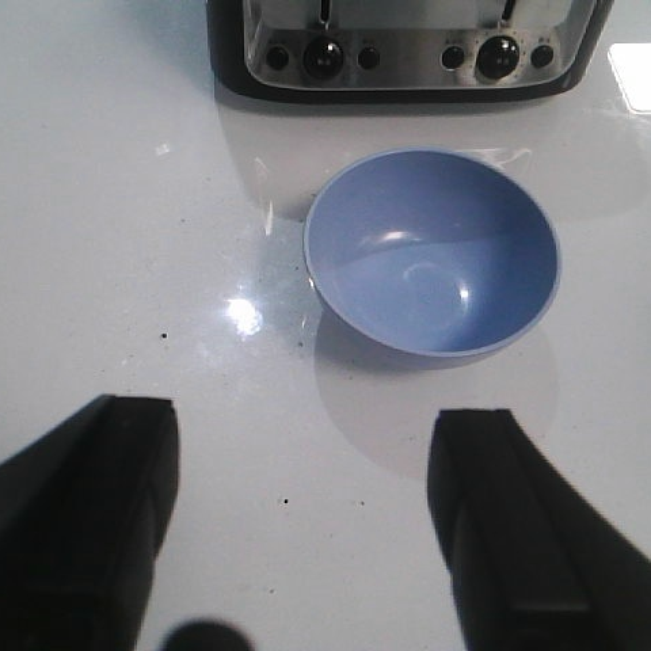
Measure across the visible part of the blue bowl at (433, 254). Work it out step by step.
Real size ≈ 13.3 cm
Edges: (313, 202), (550, 304)
Size in the image = sqrt((550 - 313)^2 + (304 - 202)^2) = 258 px
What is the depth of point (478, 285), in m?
0.391
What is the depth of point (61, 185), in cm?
43.7
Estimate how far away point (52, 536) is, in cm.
8.5
